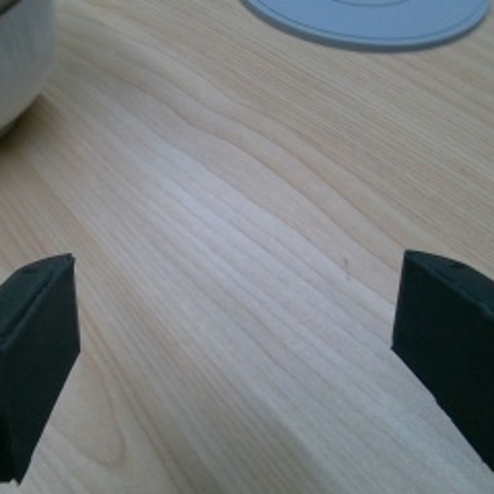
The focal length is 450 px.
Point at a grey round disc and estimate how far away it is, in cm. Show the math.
Pixel: (373, 25)
Opposite edges: (276, 24), (476, 24)
Size in the image = 476 − 276 = 200 px
Physical size ≈ 11.3 cm
Distance = focal length × physical size / size in the image = 450 × 11.3 / 200 = 25.4 cm
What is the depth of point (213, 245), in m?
0.171
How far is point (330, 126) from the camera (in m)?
0.208
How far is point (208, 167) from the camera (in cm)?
19.3
